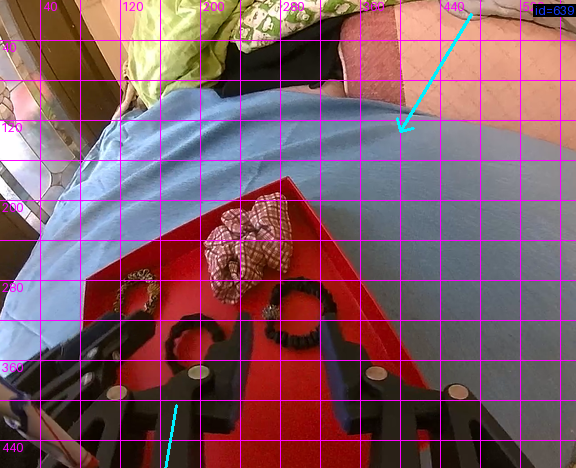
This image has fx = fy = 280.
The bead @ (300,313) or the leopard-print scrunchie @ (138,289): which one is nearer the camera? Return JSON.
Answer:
{"result": "bead"}
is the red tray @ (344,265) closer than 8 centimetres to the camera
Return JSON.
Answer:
{"result": false}
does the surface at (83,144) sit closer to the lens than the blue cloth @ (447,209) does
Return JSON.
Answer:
{"result": false}
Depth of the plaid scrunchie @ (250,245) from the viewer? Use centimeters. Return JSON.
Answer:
{"result_cm": 21.1}
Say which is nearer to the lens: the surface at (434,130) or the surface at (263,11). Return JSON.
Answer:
{"result": "surface at (434,130)"}
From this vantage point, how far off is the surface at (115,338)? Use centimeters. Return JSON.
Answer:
{"result_cm": 11.9}
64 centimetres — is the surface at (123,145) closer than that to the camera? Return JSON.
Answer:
{"result": true}
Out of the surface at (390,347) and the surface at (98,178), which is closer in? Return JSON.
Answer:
{"result": "surface at (390,347)"}
